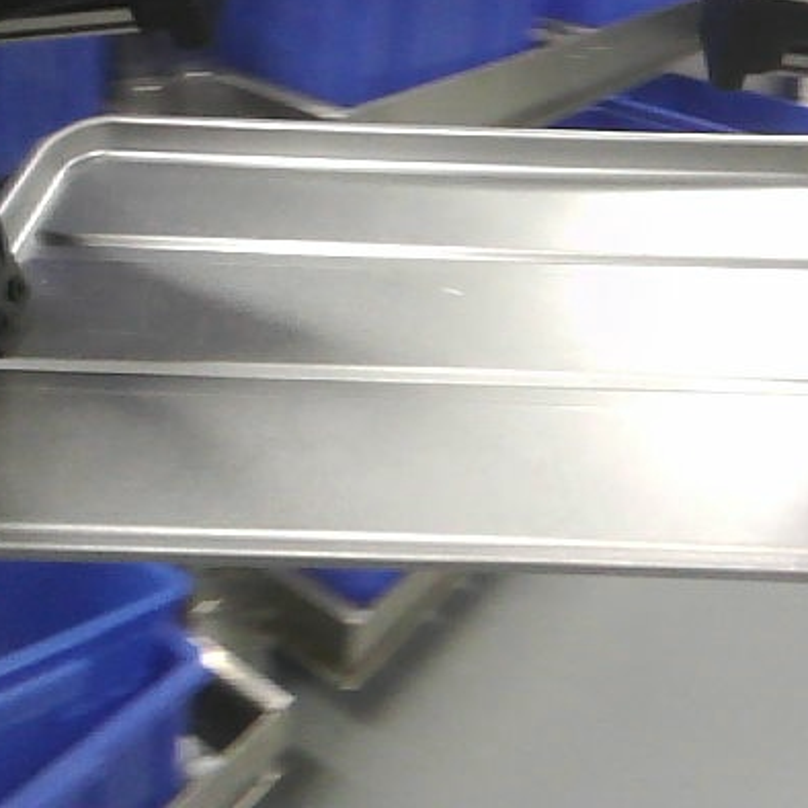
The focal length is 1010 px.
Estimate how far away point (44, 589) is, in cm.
96.2
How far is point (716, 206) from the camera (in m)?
0.279
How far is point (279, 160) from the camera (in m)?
0.290
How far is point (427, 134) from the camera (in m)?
0.287
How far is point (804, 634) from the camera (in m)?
1.343
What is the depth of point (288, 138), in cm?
28.5
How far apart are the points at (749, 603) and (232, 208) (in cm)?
128.2
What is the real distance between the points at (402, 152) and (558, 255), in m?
0.061
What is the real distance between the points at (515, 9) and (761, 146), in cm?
74.9
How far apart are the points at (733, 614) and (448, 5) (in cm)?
92.0
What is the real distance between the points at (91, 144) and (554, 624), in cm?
119.5
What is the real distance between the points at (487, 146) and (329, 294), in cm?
7.4
